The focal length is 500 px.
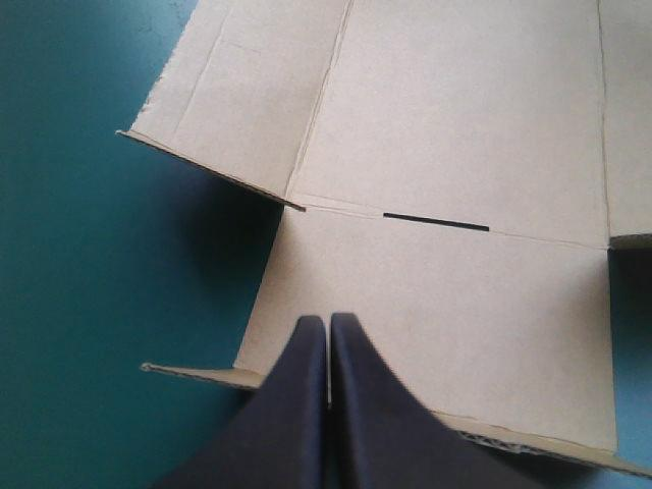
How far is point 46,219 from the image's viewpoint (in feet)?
1.038

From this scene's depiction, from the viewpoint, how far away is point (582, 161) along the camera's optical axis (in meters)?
0.291

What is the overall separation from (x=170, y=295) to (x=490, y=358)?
171 mm

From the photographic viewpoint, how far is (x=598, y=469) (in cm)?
21.6

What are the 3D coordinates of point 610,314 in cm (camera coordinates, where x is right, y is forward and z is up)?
(14.0, 24.7, -4.6)

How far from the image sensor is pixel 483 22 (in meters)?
0.354

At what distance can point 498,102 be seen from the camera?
1.047 feet

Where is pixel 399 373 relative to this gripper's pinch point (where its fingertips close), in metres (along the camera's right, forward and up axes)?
(0.036, 0.125, -0.043)

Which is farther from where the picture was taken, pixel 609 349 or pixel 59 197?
pixel 59 197

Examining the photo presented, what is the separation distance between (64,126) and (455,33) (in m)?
0.280

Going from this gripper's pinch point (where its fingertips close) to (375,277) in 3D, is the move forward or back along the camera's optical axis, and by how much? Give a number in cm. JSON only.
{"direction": "forward", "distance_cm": 15.1}

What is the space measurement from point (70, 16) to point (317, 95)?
0.232 metres

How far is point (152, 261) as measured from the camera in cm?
29.3

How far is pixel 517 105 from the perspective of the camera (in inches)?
12.44

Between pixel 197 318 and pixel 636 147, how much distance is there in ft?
0.869

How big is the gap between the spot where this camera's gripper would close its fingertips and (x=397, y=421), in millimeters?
48

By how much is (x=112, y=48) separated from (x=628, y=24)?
1.205 feet

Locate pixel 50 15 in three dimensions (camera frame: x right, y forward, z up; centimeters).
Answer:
(-22.5, 42.1, 16.9)

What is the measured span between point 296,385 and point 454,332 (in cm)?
18.3

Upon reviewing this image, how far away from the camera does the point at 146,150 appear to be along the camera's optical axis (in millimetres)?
334

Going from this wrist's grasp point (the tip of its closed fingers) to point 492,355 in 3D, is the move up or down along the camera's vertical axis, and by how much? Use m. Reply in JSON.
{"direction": "down", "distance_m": 0.034}

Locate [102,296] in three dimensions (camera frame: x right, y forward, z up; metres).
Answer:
(-0.123, 0.285, -0.044)

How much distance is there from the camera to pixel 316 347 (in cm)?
9.8

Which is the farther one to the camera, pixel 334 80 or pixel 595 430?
pixel 334 80

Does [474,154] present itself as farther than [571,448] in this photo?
Yes
